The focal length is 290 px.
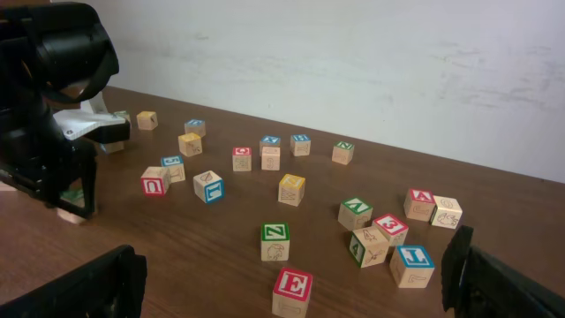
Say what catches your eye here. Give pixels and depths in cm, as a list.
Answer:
- cube (73, 200): 33.8 cm

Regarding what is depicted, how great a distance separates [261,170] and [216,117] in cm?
27.0

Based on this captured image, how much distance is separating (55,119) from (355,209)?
1.139ft

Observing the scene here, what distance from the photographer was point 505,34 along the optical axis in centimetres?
45.4

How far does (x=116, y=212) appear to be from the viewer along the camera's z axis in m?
0.378

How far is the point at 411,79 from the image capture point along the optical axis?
1.766ft

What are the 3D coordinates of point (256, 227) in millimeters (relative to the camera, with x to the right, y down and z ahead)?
(-30, 89, 367)

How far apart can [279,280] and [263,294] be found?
34 millimetres

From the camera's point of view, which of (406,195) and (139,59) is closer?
(406,195)

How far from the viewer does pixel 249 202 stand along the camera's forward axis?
41.2 cm

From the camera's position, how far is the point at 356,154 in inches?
22.19

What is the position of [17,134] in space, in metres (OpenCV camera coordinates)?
(-0.232, -0.021, 0.251)

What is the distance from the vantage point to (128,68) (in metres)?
0.837

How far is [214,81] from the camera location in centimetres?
72.8

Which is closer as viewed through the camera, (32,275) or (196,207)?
(32,275)

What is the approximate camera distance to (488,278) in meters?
0.072

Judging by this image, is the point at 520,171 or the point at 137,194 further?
the point at 520,171

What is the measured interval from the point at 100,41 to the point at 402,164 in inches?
19.49
